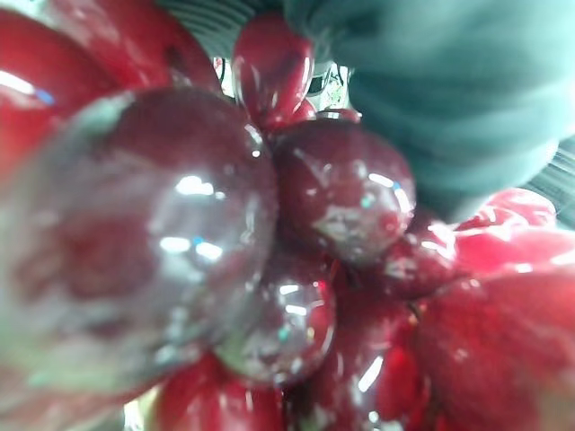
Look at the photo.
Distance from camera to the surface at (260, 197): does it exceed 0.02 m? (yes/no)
yes
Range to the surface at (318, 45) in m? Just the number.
0.061
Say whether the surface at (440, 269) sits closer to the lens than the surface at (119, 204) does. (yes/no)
no
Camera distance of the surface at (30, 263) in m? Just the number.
0.038
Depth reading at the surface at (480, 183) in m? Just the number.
0.064
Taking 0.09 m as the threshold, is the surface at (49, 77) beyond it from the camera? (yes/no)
no
